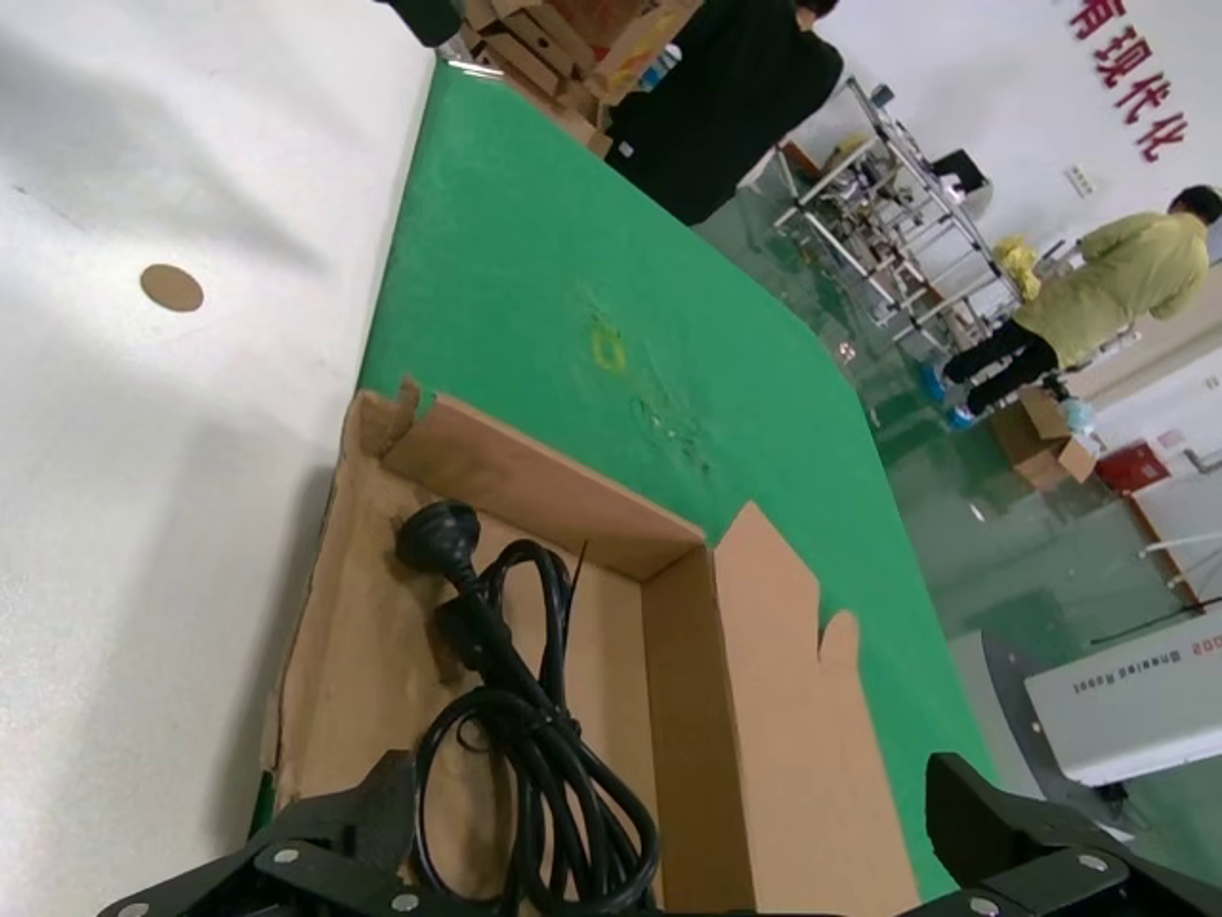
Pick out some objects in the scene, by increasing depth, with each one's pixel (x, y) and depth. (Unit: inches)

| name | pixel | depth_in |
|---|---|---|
| black power cable | [585, 845] | 10.4 |
| open cardboard box | [707, 679] | 14.9 |
| brown cardboard box | [503, 46] | 57.9 |
| brown cardboard box | [548, 48] | 59.2 |
| brown cardboard box | [575, 96] | 63.3 |
| yellow plastic bag | [1014, 255] | 168.8 |
| metal frame cart | [883, 205] | 188.3 |
| brown cardboard box | [1037, 442] | 197.9 |
| red box | [1135, 467] | 233.2 |

